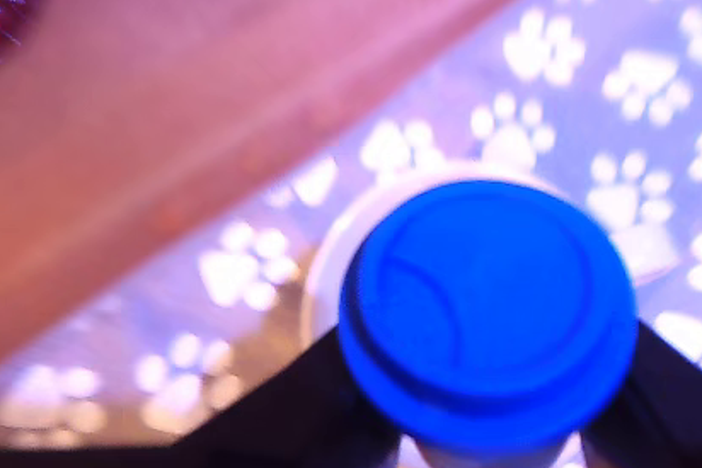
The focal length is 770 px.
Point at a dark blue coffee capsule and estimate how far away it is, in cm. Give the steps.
Location: (488, 315)
Edges: (378, 223), (598, 412)
Span in the image = sqrt((598 - 378)^2 + (412 - 223)^2) = 290 px
Actual span: about 3.2 cm
Distance from the camera = focal length * actual span / span in the image = 770 * 3.2 / 290 = 8.5 cm
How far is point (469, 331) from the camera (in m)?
0.08
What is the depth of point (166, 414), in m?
0.25
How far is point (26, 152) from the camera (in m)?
0.29
